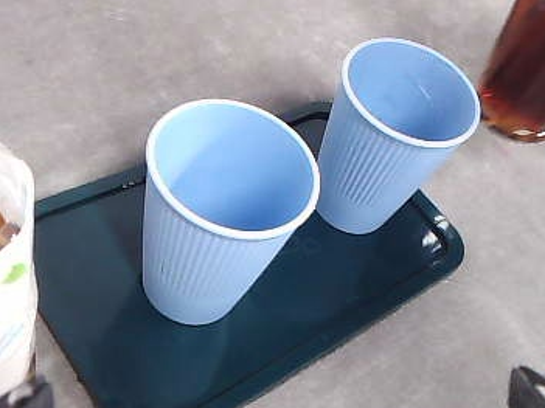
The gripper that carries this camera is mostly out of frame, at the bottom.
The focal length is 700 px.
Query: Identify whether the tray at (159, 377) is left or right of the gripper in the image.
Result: left
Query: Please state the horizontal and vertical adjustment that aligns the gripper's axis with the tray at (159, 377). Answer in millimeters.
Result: left 67 millimeters, down 137 millimeters
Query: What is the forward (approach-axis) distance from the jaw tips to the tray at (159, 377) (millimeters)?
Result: roughly 216 millimeters
